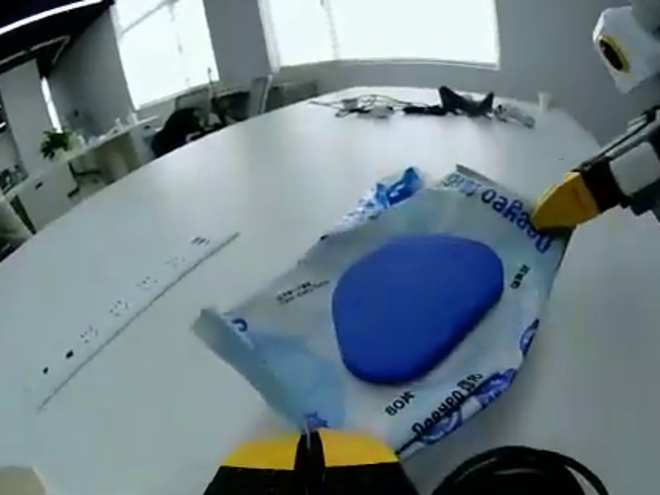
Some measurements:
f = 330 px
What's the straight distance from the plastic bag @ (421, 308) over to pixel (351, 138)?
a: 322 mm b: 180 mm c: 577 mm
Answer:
c
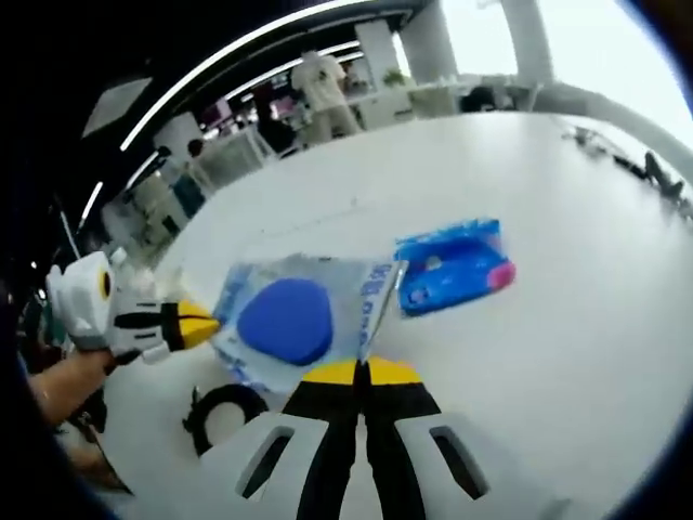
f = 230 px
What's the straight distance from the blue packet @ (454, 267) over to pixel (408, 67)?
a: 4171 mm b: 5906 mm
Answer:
b
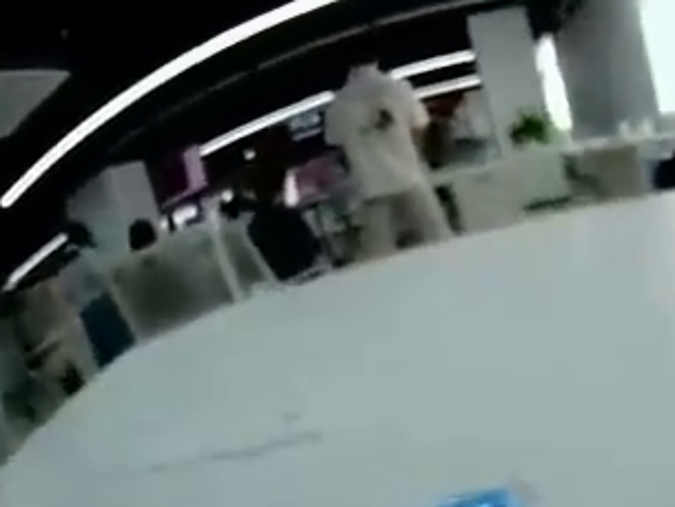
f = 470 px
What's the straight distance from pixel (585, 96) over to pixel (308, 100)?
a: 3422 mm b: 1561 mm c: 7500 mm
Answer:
a
